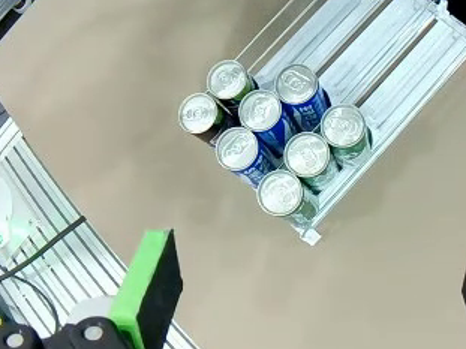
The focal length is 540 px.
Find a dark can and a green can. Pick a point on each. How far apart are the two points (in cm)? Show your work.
Dark can: pixel (300, 89), depth ≈ 62.8 cm
Green can: pixel (346, 131), depth ≈ 60.5 cm
Difference across the image ≈ 7.1 cm
Depth difference = 62.8 − 60.5 = 2.3 cm
Total distance = √(difference across the image² + depth difference²) = √(7.1² + 2.3²) = 7.5 cm
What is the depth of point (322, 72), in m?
0.781
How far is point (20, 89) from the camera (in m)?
0.861
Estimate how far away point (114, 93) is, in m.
0.827
